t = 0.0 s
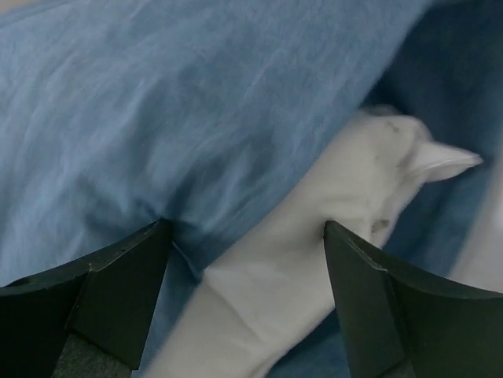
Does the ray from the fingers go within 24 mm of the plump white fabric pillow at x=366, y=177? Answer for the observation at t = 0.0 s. no
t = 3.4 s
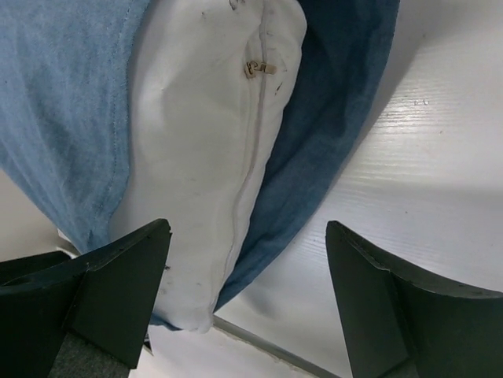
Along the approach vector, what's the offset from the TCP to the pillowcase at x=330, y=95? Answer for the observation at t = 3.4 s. 143 mm
